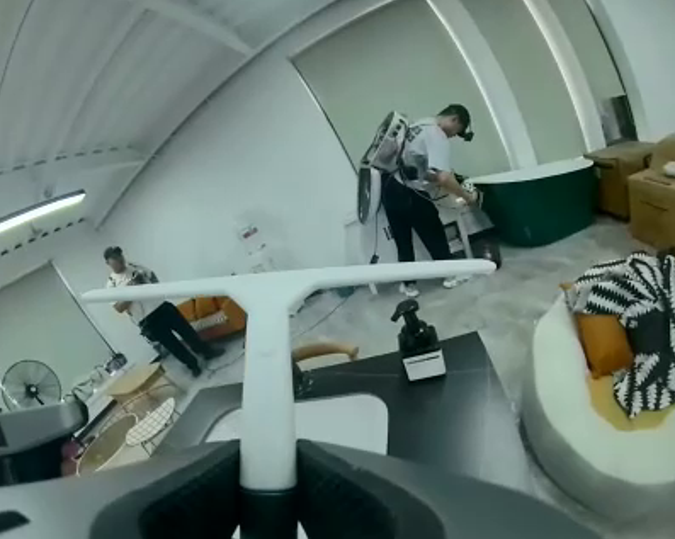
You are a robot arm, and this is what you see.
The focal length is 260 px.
Prompt: Estimate the distance from the camera to point (72, 335). I need it in m. Round it. Format: JSON
Response: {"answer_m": 2.4}

Prompt: What distance is point (201, 226) from the camera at? I need it in m. Round it. Format: JSON
Response: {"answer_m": 3.1}

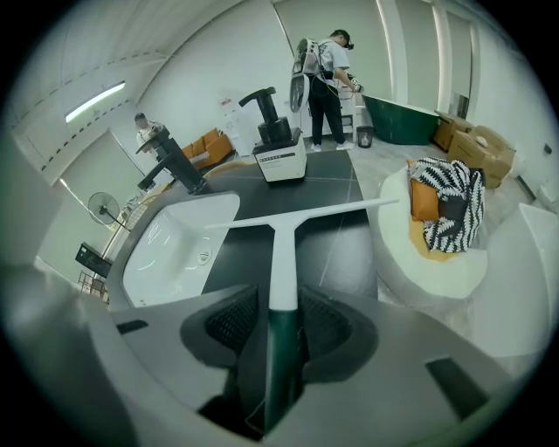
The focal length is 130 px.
Prompt: Estimate the distance from the camera to point (329, 277). I need it in m. Round it. Format: JSON
Response: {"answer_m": 0.1}

Prompt: What distance is point (382, 223) from the camera at? I need it in m. Round it. Format: JSON
Response: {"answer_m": 0.6}

